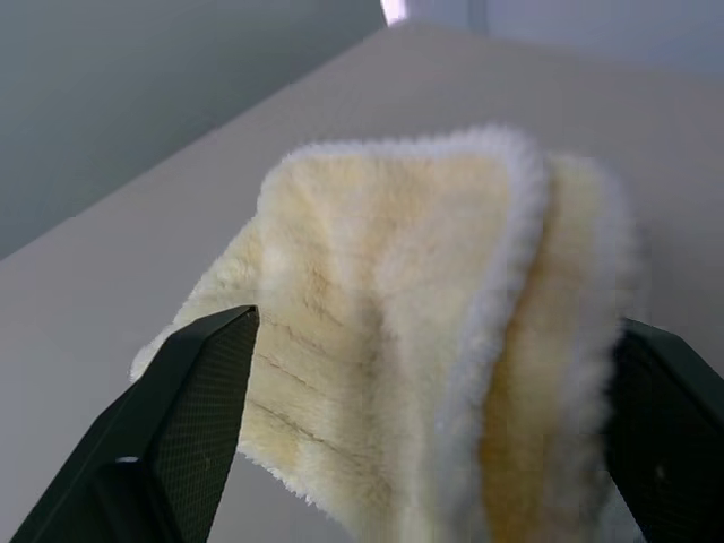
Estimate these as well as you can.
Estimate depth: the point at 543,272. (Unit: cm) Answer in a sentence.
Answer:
The distance between the lens and the point at 543,272 is 8.5 centimeters.
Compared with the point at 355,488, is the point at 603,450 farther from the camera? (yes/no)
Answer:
No.
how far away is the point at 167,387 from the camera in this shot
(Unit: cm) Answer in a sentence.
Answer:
From the lens, the point at 167,387 is about 6.7 centimeters away.
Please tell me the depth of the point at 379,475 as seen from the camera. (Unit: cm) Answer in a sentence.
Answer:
From the viewpoint of this photo, the point at 379,475 is 10.2 centimeters away.
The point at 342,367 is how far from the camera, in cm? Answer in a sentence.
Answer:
As far as I can tell, the point at 342,367 is 12.5 centimeters from the camera.
